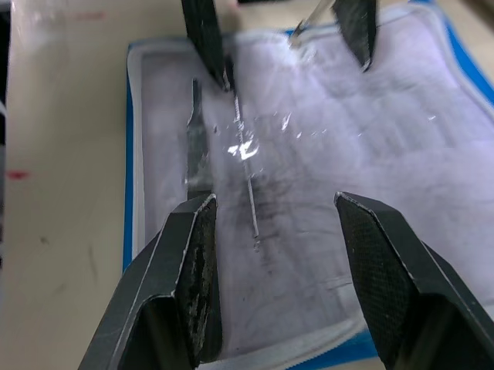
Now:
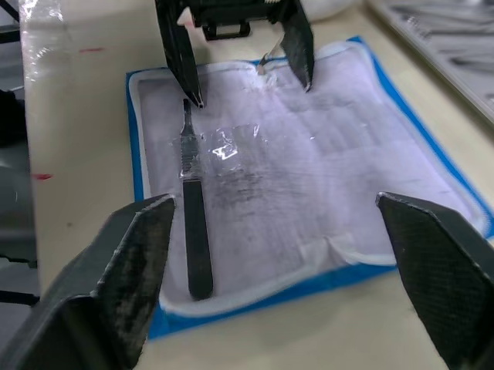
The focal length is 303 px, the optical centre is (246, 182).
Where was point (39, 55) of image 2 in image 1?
[30, 21]
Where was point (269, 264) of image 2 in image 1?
[295, 312]
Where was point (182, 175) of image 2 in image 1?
[187, 181]
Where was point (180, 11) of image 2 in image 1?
out of view
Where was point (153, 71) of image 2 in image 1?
[161, 42]
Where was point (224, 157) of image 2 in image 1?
[242, 158]
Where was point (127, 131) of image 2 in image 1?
[123, 119]
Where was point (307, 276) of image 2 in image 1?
[347, 333]
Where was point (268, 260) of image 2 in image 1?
[294, 307]
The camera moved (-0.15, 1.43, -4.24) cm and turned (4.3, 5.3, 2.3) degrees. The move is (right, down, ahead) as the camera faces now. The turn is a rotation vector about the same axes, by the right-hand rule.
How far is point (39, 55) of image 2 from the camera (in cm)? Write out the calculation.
Match in image 1: (30, 21)
Lens distortion: small
Without the rotation = (30, 21) rotated by (-4.3, -5.3, -2.3) degrees = (-12, 48)
Parallax in x = -12 - 39 = -51 px
Pixels from centre = -12 - 246 = -258 px
Depth = (focal length * move right - pixels from centre * move ahead) / parallax = (303 * (-0.15) - (-258) * (-4.24)) / (-51) = (-45.45 - 1093.92) / (-51) = -1139.37 / (-51) = 22.3 cm
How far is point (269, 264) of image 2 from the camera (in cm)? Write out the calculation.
Match in image 1: (295, 312)
Lens distortion: small
Without the rotation = (295, 312) rotated by (-4.3, -5.3, -2.3) degrees = (274, 337)
Parallax in y = 337 - 264 = 73 px
Pixels from centre = 337 - 182 = 155 px
Depth = (focal length * move down - pixels from centre * move ahead) / parallax = (303 * 1.43 - 155 * (-4.24)) / 73 = (433.29 - (-657.2)) / 73 = 1090.49 / 73 = 14.9 cm
